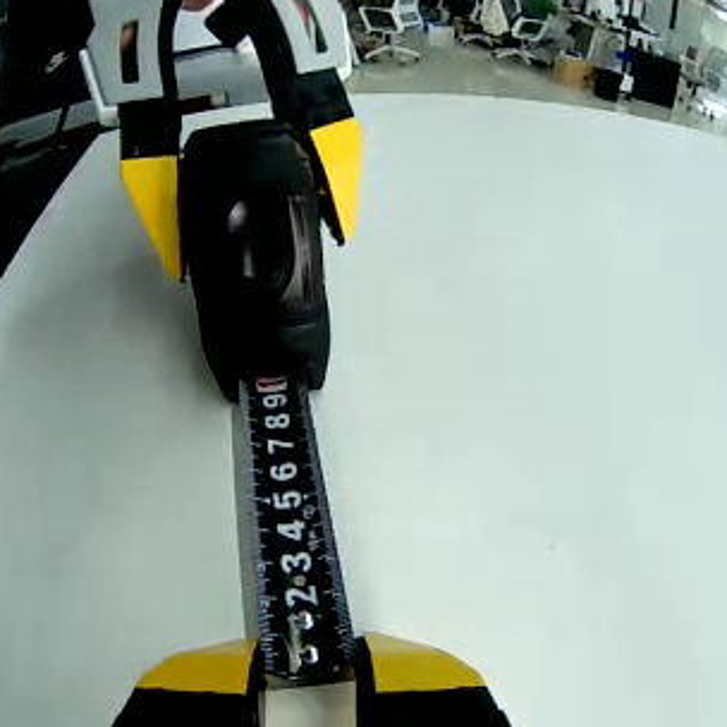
**Before the grasp: does the tape measure @ (295, 567) fit within a 5 centimeters grip aperture? True or false?**
True

**What's the camera depth reading for the tape measure @ (295, 567)?**
12 centimeters

